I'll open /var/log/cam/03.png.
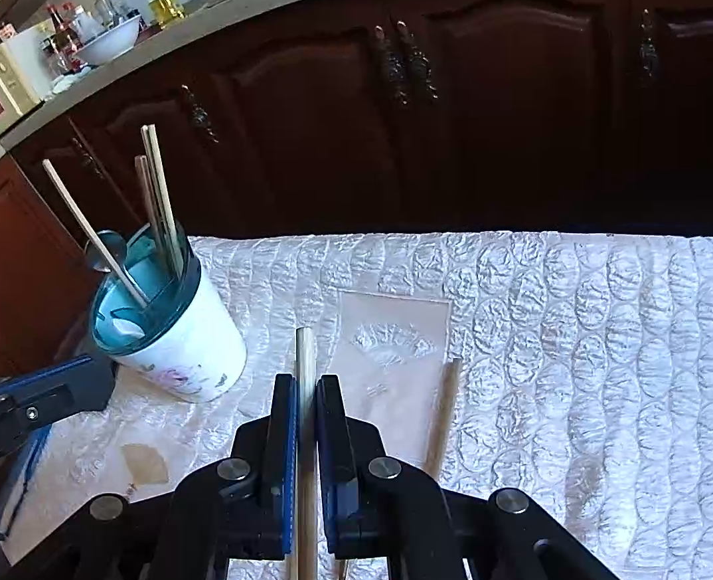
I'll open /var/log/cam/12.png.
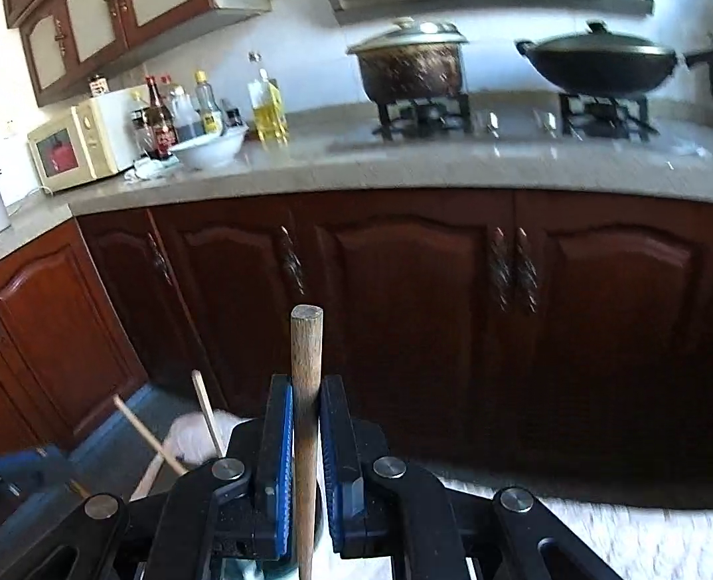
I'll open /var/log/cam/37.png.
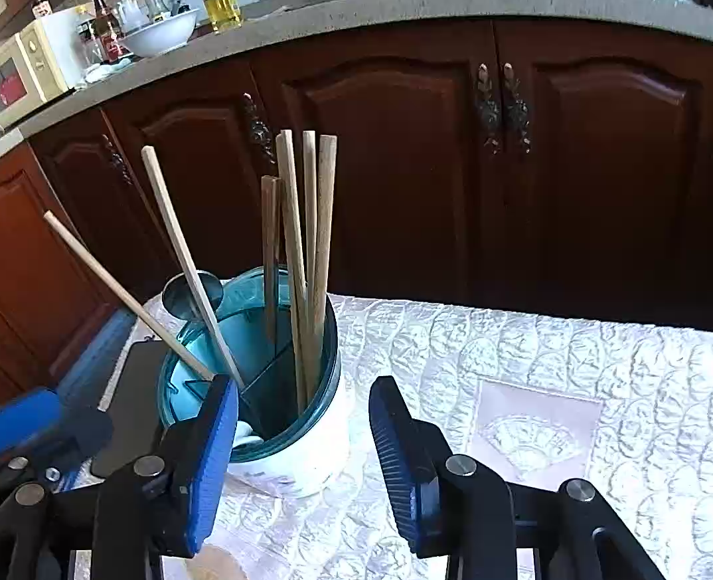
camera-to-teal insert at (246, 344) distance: 280 mm
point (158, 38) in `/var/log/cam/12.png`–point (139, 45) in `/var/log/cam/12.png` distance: 64 mm
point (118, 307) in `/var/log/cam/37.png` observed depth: 1261 mm
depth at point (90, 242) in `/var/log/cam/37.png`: 1069 mm
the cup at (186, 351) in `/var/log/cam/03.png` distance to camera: 304 mm
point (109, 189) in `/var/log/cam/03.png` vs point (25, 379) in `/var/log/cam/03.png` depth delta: 820 mm
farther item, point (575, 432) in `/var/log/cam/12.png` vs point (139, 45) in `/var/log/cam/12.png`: point (139, 45) in `/var/log/cam/12.png`
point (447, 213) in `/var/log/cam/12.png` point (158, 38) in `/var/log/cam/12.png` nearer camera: point (447, 213) in `/var/log/cam/12.png`
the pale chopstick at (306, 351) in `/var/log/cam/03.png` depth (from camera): 131 mm
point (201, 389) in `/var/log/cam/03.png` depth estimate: 347 mm
